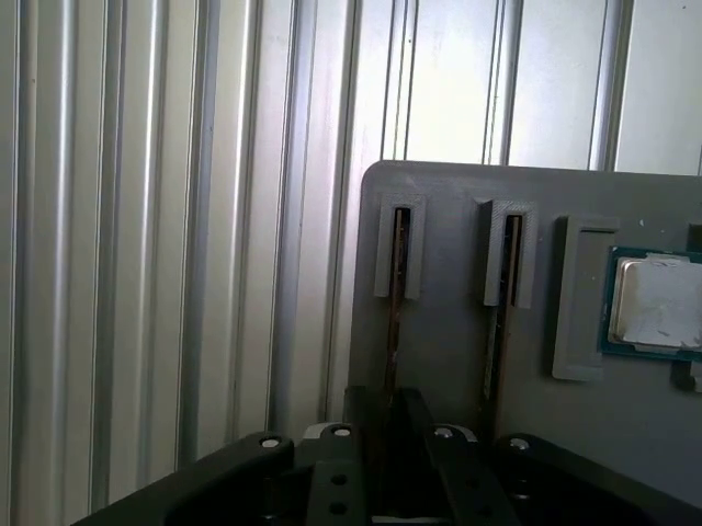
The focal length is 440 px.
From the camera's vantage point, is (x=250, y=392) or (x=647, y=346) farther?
(x=250, y=392)

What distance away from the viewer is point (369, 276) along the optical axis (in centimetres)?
16.4

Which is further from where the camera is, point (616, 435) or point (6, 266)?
point (6, 266)

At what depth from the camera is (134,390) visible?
18.4 cm

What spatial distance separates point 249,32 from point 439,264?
118 millimetres

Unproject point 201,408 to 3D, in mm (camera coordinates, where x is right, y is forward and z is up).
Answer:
(-63, 181, -59)

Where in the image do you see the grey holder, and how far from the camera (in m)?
(449, 373), 0.164 m

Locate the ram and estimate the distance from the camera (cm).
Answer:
[391, 330], 15.6 cm

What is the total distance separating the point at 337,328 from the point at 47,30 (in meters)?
0.172

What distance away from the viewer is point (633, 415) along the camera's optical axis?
0.158m

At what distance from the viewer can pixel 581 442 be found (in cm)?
16.1

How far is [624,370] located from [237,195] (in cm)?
16.1

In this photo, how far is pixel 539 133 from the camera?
16.1cm

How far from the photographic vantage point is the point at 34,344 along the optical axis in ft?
0.614

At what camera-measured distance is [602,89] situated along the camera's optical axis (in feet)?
0.518

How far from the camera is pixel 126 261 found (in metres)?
0.180

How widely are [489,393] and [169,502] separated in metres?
0.107

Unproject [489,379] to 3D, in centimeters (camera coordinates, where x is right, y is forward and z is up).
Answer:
(4.7, 14.8, -3.9)
